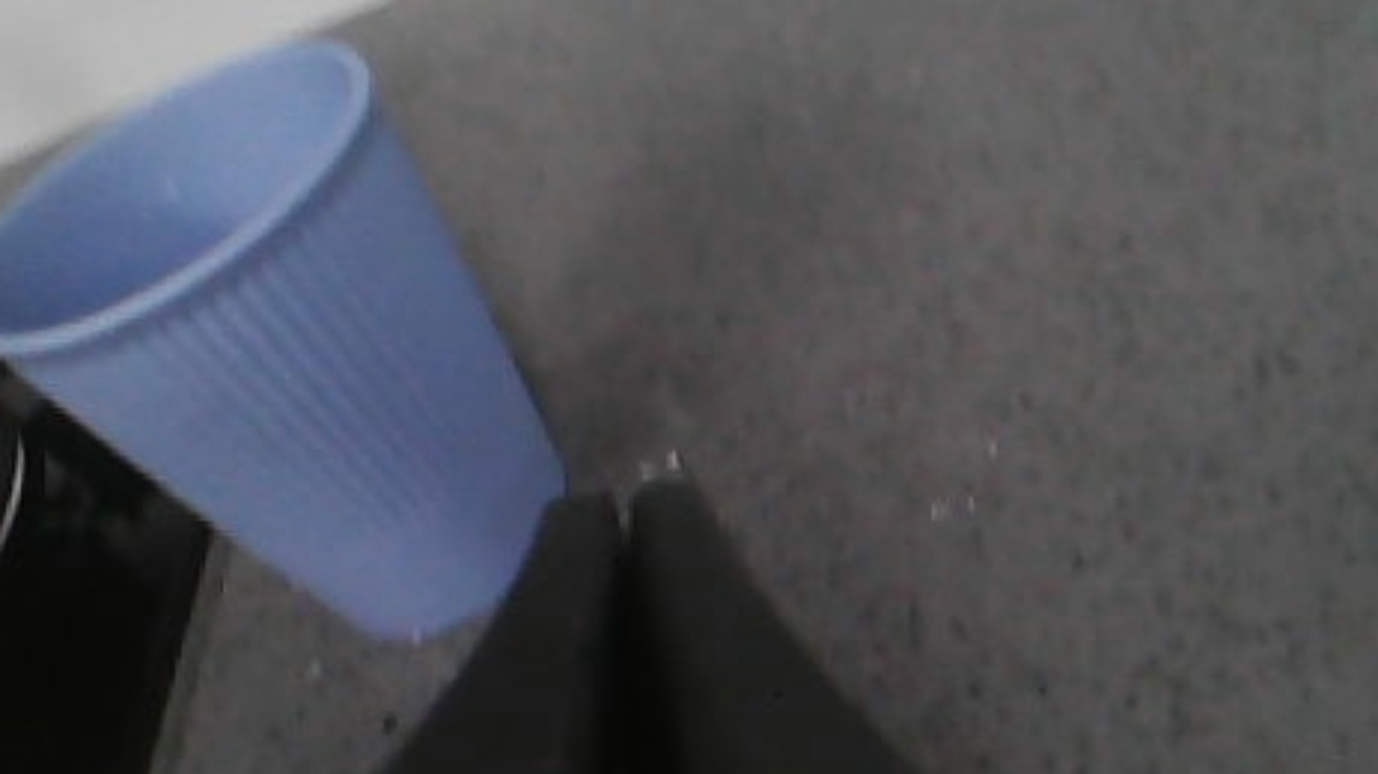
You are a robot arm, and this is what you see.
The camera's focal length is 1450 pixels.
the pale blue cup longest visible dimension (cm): 11.6
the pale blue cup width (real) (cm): 6.6
